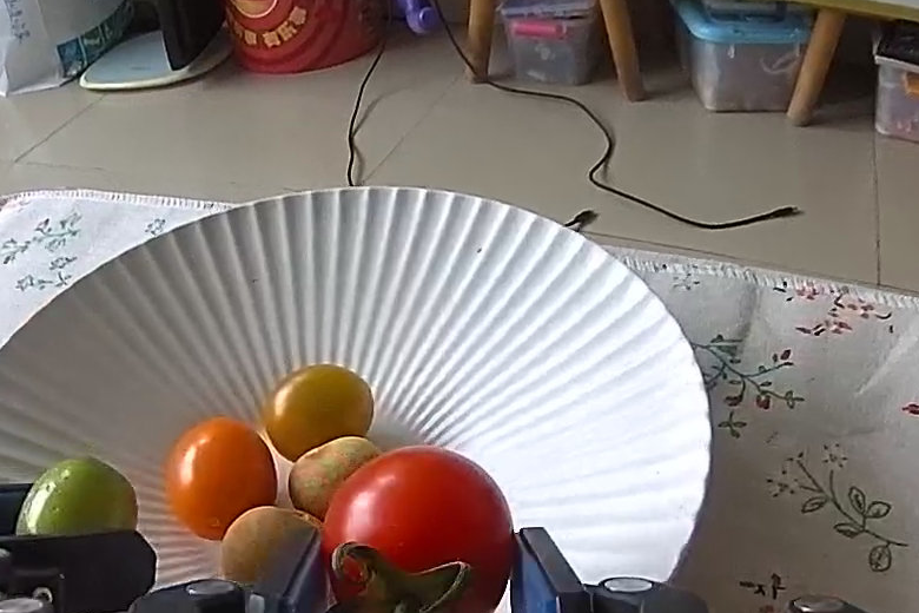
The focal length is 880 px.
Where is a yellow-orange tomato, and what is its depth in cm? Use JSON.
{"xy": [218, 472], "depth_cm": 21.8}
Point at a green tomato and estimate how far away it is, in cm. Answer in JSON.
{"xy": [80, 493], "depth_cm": 18.3}
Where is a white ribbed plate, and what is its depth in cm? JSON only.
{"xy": [498, 338], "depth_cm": 25.4}
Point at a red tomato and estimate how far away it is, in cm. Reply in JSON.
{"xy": [421, 535], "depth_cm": 12.7}
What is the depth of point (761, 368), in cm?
25.8
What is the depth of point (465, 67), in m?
1.195
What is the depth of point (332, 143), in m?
1.086
